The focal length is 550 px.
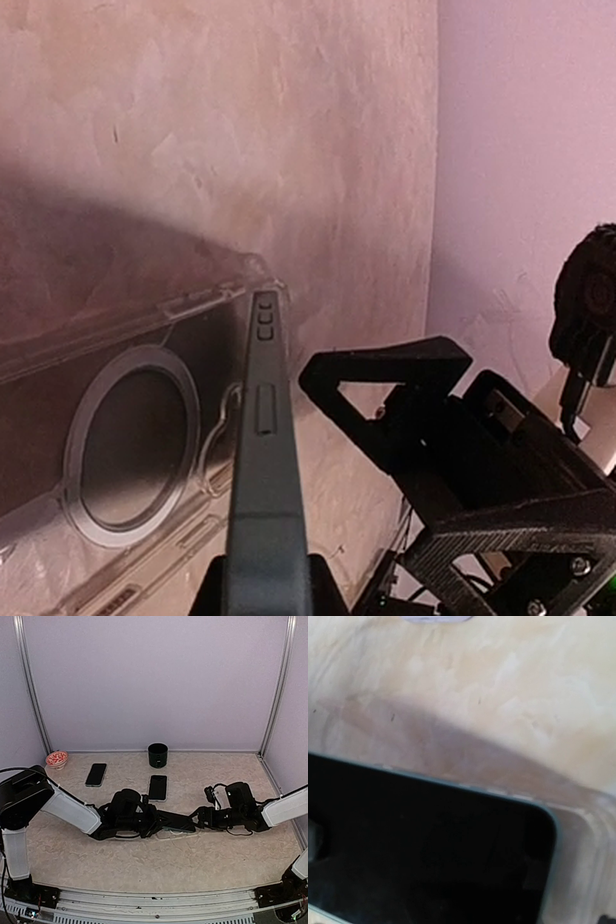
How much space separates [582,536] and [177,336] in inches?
5.22

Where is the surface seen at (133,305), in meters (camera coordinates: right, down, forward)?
(-0.043, -0.001, 0.131)

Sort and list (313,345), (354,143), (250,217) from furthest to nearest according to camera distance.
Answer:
(354,143) → (313,345) → (250,217)

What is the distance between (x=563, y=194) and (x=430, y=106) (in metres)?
0.197

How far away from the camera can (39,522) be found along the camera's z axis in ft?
0.344

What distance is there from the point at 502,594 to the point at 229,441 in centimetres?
10.9

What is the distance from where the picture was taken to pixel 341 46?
25.3 centimetres

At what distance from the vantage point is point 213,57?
0.494ft

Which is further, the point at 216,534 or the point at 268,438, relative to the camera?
the point at 216,534

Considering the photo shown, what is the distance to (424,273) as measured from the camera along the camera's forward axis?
526 mm

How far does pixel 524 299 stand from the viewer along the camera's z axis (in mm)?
597

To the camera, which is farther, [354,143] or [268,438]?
[354,143]

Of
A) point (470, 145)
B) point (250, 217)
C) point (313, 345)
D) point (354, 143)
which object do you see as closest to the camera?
point (250, 217)

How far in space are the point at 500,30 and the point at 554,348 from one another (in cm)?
54.5

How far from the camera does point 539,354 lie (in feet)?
1.944

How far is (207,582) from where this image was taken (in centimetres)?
8.0

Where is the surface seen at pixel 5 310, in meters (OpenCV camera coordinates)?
(-0.058, 0.000, 0.094)

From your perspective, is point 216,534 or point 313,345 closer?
point 216,534

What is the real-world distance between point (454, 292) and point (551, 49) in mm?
322

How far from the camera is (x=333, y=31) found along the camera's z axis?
0.242m

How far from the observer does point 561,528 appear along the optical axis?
0.136 meters

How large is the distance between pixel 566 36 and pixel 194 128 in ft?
1.991

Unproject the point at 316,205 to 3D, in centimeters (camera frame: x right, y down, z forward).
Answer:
(0.4, -4.6, 24.2)
